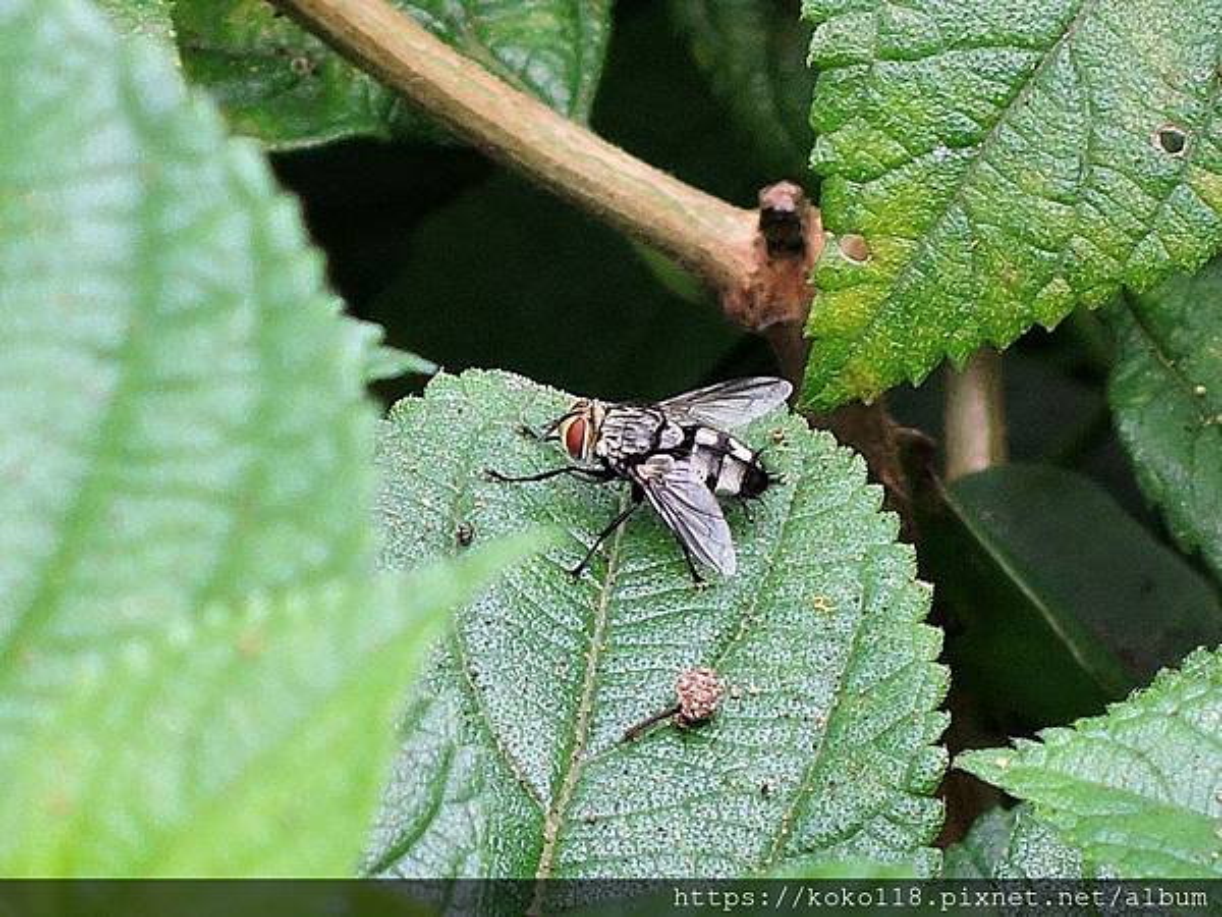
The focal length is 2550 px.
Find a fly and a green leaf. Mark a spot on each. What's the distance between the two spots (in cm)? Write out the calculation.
Fly: at (671, 461), depth: about 15.2 cm
Green leaf: at (628, 653), depth: about 13.5 cm
Difference across the image: about 1.0 cm
Depth difference = 15.2 - 13.5 = 1.7 cm
Distance = sqrt(difference across the image^2 + depth difference^2) = sqrt(1.0^2 + 1.7^2) = 2.0 cm
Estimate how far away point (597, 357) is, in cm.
18.6
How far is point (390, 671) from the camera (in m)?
0.09
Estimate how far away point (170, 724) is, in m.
0.09
